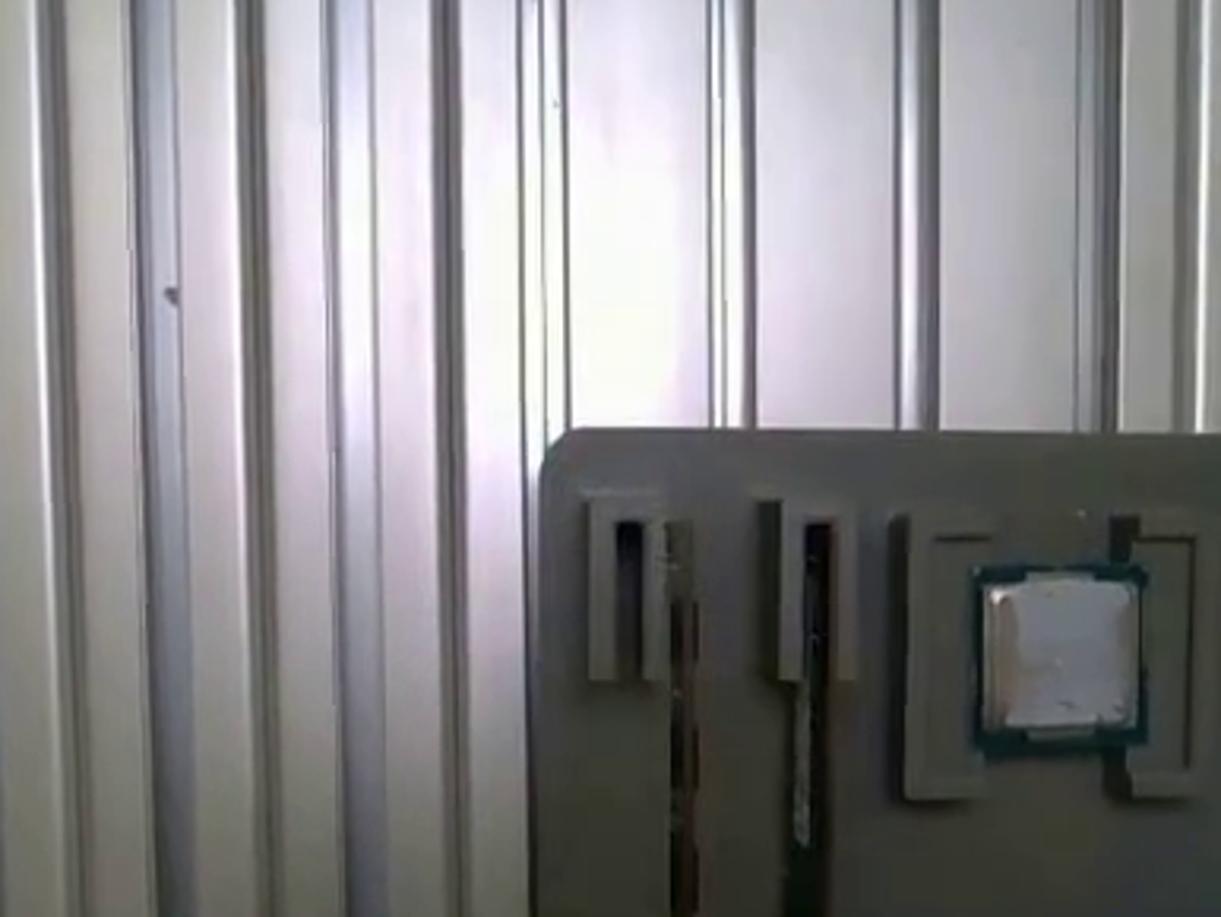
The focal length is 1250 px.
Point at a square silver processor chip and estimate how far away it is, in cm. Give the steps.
Location: (1064, 633)
Opposite edges: (1061, 573), (1061, 738)
Size in the image = 738 − 573 = 165 px
True size ≈ 3.3 cm
Depth = focal length × true size / size in the image = 1250 × 3.3 / 165 = 25.0 cm
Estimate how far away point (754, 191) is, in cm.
25.8
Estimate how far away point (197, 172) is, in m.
0.252
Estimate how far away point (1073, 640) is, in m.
0.247
